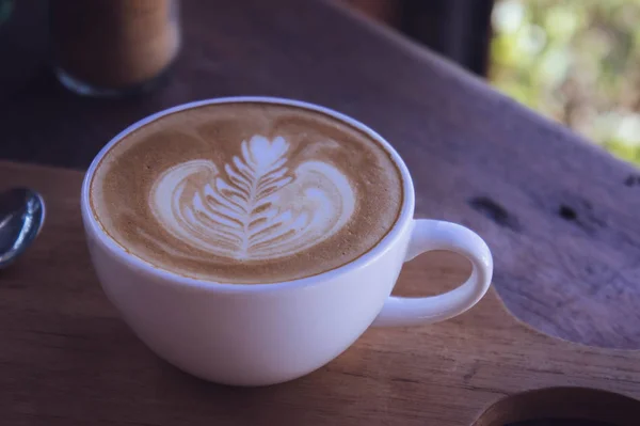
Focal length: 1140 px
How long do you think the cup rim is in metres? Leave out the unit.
0.102
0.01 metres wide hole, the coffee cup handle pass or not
No
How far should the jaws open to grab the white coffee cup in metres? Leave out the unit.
0.117
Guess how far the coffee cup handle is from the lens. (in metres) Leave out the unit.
0.381
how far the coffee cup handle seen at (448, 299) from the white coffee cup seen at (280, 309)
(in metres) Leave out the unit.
0.068
